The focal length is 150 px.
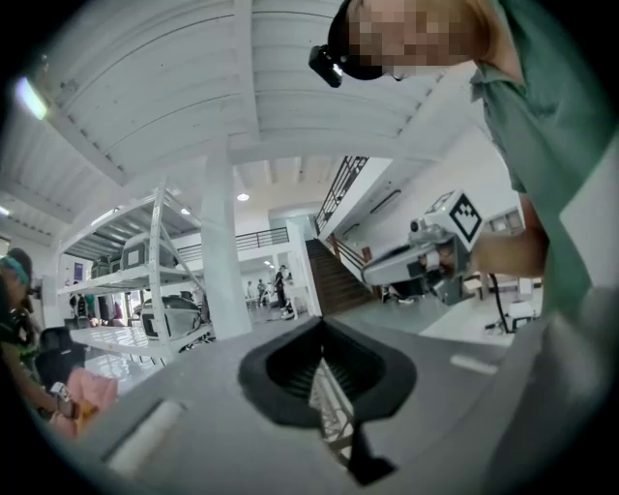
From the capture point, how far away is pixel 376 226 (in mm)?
4004

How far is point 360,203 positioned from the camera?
329.1 cm

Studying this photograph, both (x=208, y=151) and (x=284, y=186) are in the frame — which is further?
(x=284, y=186)

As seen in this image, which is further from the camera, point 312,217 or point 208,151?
point 312,217

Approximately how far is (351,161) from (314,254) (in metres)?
3.14

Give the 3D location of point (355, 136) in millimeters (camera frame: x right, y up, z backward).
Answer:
(521, 1397, -1574)

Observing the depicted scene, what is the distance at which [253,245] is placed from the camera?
229.76 inches

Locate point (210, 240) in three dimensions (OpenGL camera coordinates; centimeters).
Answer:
(-82.3, 4.5, -101.0)

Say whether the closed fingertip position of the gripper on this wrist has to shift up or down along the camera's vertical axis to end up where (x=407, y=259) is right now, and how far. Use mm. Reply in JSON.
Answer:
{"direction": "up", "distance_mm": 36}

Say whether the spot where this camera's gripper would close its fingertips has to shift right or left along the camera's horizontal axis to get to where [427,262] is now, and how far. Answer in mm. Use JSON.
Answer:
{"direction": "right", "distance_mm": 142}

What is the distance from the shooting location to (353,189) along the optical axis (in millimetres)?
3147

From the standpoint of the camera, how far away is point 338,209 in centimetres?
401.1

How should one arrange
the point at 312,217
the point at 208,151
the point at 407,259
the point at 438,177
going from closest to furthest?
the point at 407,259, the point at 208,151, the point at 438,177, the point at 312,217

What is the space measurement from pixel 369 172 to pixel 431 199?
1423 millimetres

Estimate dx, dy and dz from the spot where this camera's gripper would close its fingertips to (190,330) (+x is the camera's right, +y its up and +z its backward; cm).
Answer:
(-83.3, -50.7, -60.2)

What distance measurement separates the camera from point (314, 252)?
204.24 inches

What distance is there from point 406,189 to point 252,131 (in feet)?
10.79

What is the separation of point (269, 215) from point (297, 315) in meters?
4.55

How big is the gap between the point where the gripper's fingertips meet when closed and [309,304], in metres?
3.42

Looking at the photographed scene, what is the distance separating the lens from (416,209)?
9.249 ft

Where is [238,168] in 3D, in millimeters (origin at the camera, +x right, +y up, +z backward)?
(-2576, 2619, -4275)

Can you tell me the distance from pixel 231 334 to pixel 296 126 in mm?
2123

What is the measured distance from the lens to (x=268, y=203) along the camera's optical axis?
19.476 ft

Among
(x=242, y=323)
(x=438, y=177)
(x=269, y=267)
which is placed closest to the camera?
(x=242, y=323)

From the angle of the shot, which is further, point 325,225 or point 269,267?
point 269,267

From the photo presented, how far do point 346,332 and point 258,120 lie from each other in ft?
6.19

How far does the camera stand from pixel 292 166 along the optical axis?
489.6 cm
